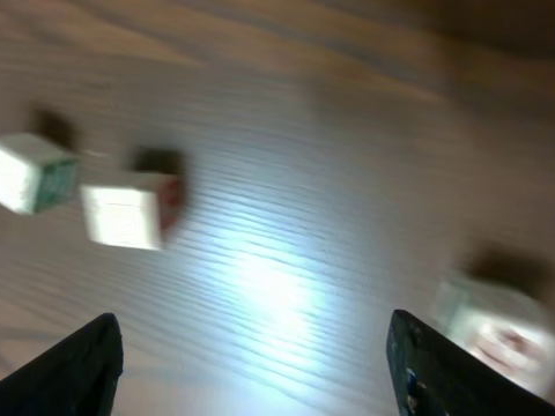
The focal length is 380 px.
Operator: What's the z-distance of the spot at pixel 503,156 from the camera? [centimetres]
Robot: 15.6 centimetres
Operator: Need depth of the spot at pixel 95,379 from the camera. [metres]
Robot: 0.080 metres
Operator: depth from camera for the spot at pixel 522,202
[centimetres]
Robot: 16.0 centimetres
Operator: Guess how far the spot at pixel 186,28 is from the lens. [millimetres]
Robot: 165 millimetres
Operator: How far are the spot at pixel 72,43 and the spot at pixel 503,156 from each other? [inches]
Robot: 8.0 inches
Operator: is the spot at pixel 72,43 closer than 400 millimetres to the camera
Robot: yes
